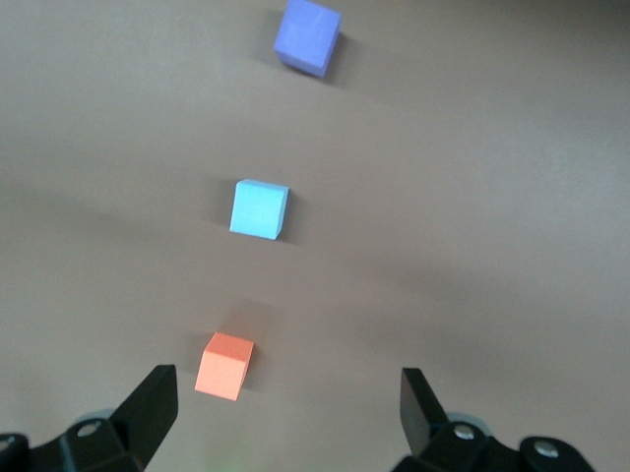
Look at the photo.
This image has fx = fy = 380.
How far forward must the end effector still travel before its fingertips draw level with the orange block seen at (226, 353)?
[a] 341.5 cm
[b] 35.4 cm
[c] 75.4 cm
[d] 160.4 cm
[b] 35.4 cm

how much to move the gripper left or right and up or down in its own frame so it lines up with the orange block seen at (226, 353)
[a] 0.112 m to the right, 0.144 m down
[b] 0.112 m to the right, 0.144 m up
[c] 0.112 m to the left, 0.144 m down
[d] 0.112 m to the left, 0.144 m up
[c] 0.112 m to the left, 0.144 m down

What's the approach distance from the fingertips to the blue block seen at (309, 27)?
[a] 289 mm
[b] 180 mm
[a] 289 mm

